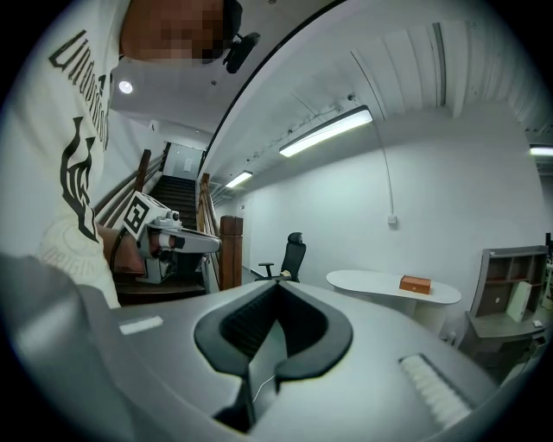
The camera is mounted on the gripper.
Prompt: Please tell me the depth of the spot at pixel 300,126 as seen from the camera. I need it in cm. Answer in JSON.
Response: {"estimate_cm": 153.9}

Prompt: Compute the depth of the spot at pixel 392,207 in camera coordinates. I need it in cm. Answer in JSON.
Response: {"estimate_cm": 112.4}

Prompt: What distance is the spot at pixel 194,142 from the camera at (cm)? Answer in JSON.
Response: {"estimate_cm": 517.7}

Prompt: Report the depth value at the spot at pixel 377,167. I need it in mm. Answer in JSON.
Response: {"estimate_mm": 1255}

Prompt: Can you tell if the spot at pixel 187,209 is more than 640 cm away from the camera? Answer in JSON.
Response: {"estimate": false}

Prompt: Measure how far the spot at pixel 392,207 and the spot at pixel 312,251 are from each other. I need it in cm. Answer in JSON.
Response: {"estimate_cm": 123.5}

